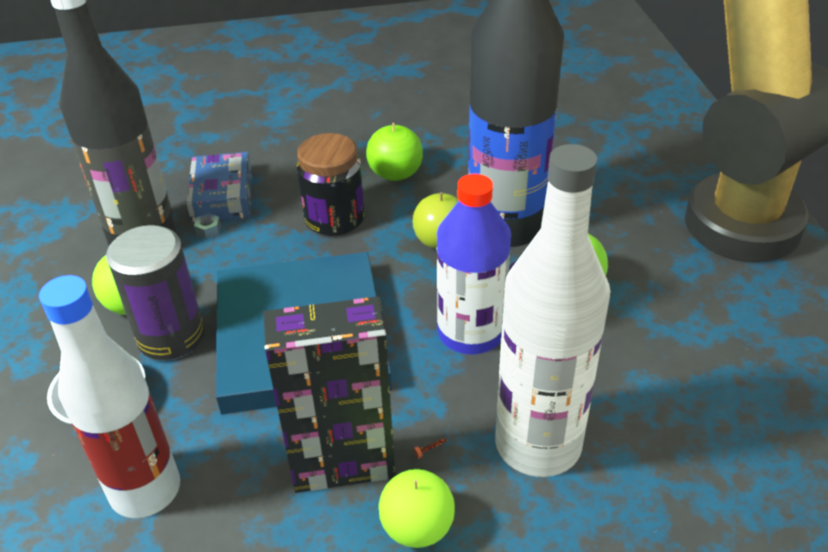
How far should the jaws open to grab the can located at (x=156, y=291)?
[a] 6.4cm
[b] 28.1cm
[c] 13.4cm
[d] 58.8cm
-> [a] 6.4cm
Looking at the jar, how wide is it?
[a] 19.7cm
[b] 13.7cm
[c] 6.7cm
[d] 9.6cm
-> [c] 6.7cm
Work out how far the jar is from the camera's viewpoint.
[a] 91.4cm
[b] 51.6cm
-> [a] 91.4cm
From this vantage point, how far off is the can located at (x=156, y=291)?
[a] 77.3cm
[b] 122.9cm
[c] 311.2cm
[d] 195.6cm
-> [a] 77.3cm
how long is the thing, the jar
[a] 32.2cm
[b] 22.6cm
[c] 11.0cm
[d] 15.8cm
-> [c] 11.0cm
